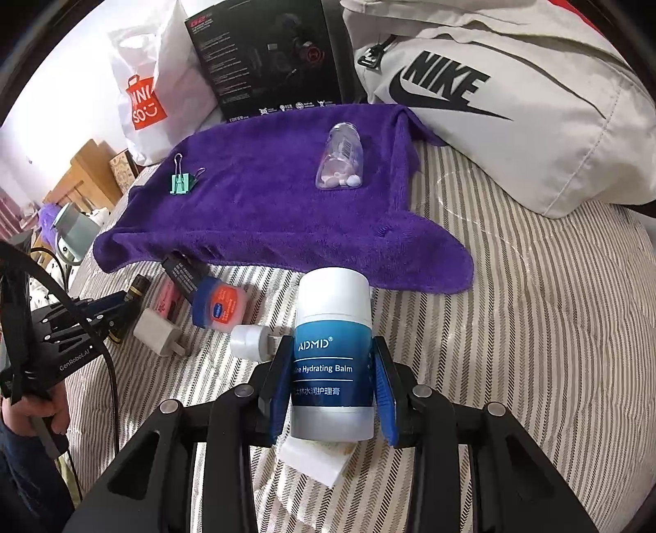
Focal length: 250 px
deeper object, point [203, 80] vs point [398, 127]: Point [203, 80].
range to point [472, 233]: 17.2 centimeters.
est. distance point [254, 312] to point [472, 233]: 17.4 centimeters.
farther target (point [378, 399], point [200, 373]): Point [200, 373].
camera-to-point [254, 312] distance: 17.2 centimeters.
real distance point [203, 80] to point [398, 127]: 33.3 centimeters.
